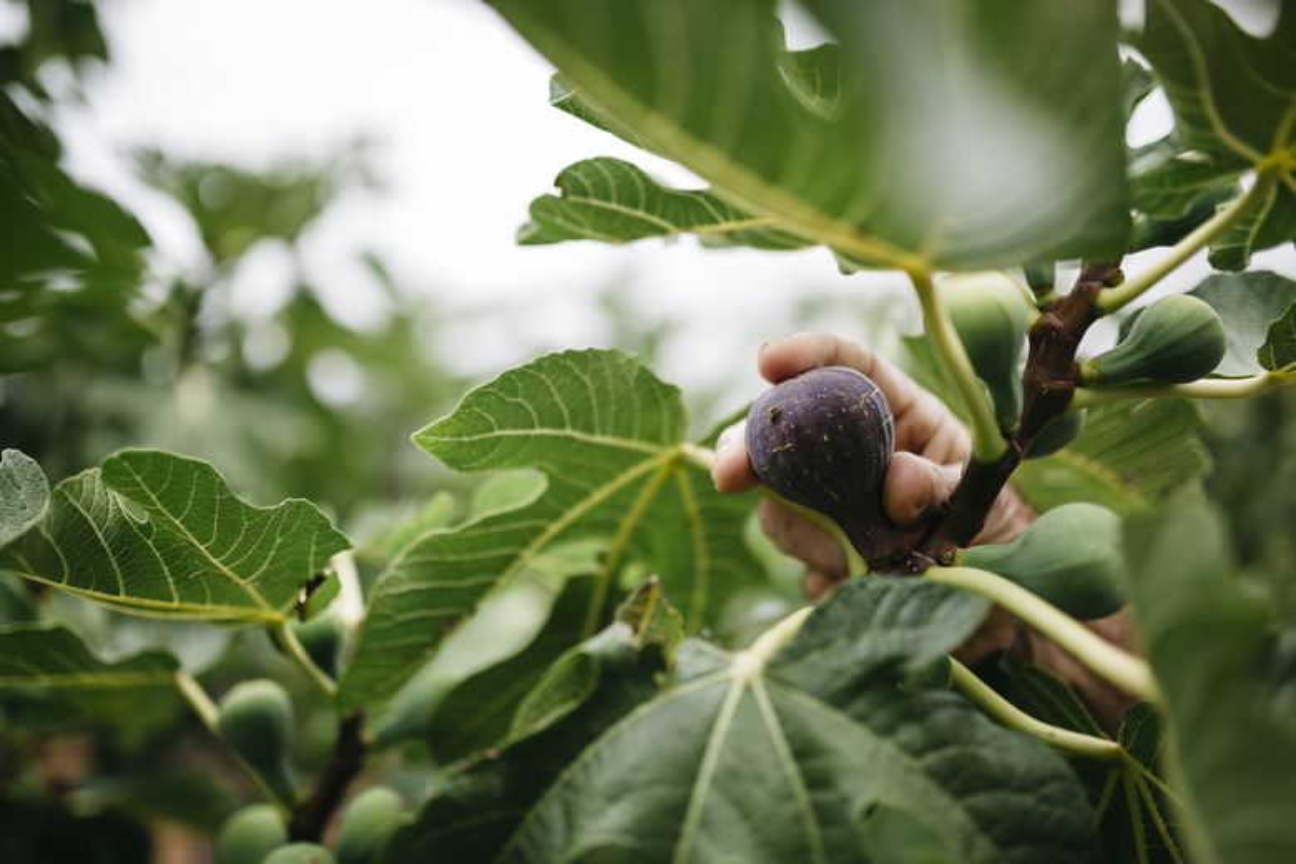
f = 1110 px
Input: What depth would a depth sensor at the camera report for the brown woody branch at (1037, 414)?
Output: Estimated at 30.6 cm.
